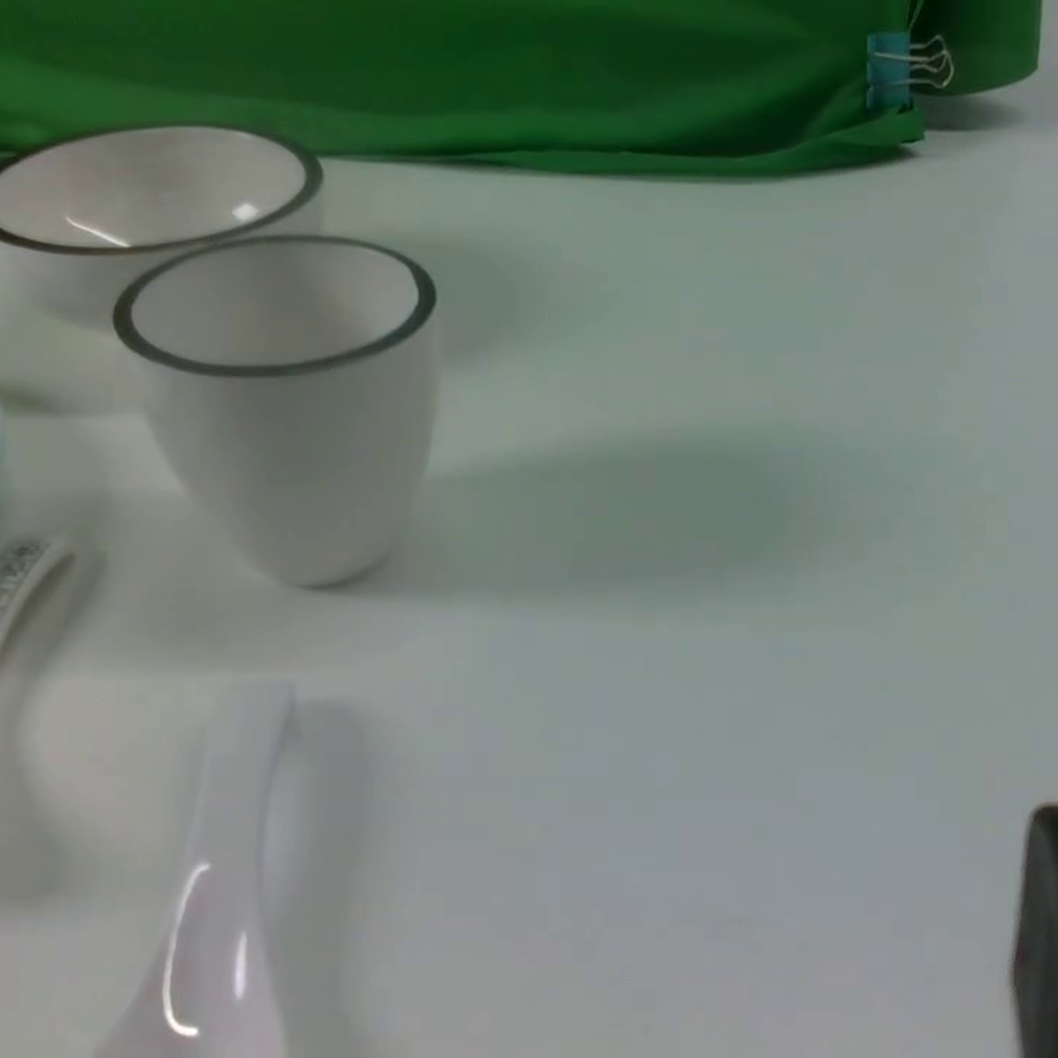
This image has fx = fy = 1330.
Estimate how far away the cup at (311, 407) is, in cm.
36.3
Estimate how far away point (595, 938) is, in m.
0.282
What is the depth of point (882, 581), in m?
0.384
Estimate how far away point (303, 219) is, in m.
0.458
